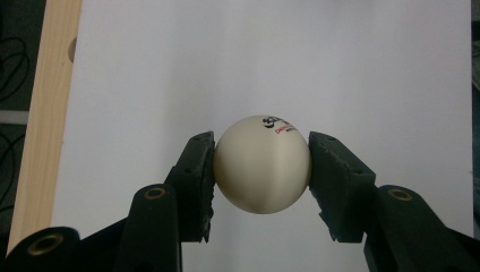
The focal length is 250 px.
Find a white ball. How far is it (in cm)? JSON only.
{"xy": [262, 164], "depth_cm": 7.5}
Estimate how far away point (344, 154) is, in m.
0.07
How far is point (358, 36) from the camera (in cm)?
27.8
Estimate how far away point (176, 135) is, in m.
0.32
